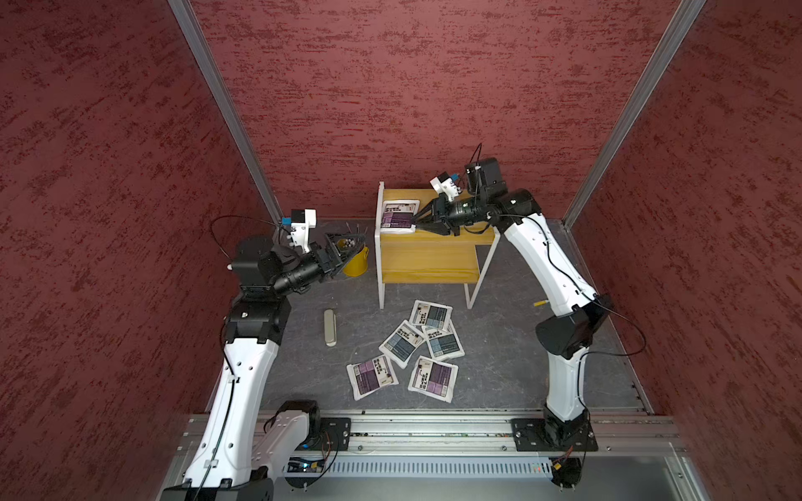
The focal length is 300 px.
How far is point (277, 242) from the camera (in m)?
1.203
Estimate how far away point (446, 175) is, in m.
0.722
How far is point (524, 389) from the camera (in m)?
0.830
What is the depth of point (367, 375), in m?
0.836
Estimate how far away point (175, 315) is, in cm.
72.2
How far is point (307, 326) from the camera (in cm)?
94.0
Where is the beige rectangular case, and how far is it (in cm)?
(331, 322), 91.2 cm
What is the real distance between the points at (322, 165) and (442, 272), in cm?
57.6
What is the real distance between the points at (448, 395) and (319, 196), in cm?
83.9
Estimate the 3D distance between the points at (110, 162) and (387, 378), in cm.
76.6
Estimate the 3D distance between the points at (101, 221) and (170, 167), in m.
0.211
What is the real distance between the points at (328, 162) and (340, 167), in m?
0.043
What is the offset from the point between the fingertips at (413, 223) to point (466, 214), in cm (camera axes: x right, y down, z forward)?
11.2, -1.3, -8.4
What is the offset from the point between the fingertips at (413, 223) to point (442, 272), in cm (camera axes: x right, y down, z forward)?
8.4, 12.7, 14.6
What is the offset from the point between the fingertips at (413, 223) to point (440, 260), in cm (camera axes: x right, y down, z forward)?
8.2, 9.5, 18.0
